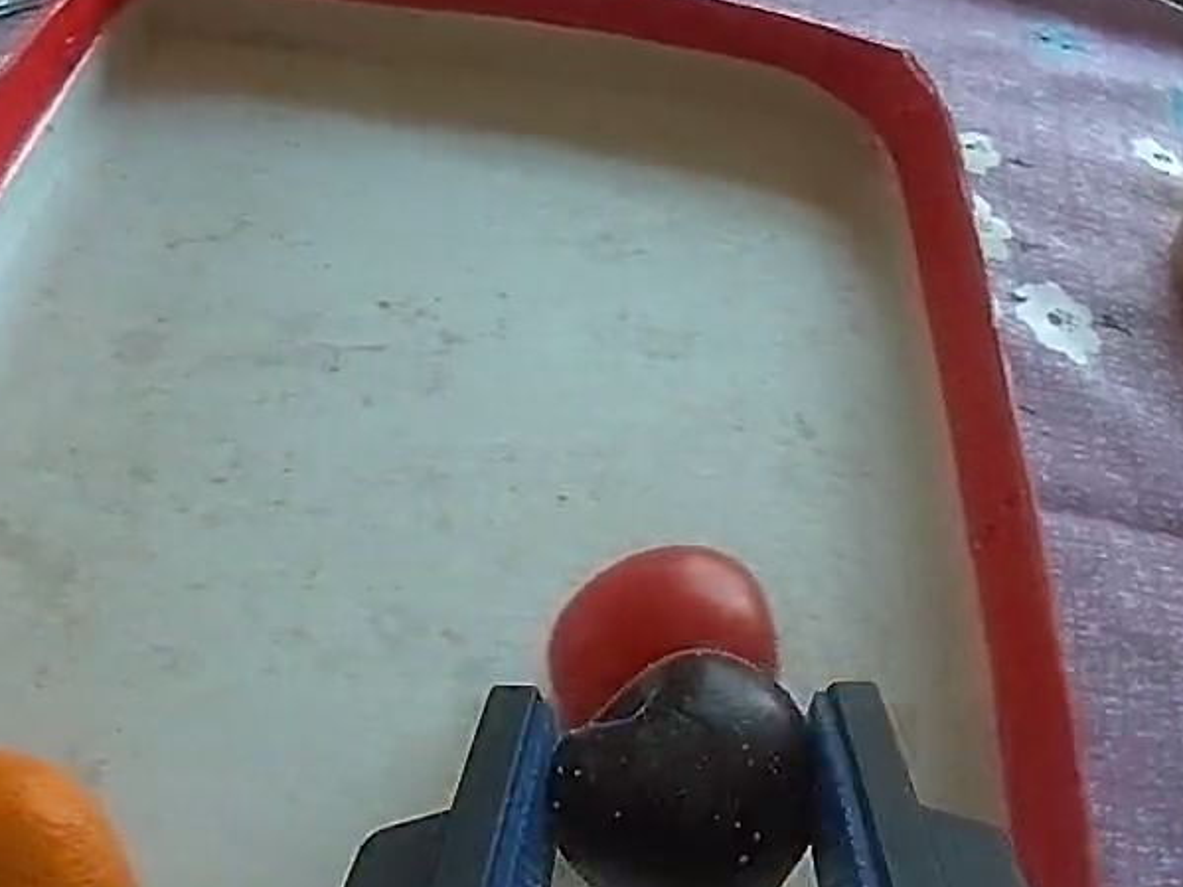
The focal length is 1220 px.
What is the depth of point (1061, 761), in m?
0.17
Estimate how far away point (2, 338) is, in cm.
21.1
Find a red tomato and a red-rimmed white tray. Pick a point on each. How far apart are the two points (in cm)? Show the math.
Red tomato: at (646, 607), depth ~ 17.5 cm
Red-rimmed white tray: at (328, 295), depth ~ 23.6 cm
Difference across the image ~ 8.4 cm
Depth difference = 23.6 - 17.5 = 6.1 cm
Straight-line distance = sqrt(difference across the image**2 + depth difference**2) = sqrt(8.4**2 + 6.1**2) = 10.4 cm
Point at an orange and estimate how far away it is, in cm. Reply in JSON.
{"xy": [10, 884], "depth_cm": 12.2}
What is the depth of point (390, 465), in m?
0.21
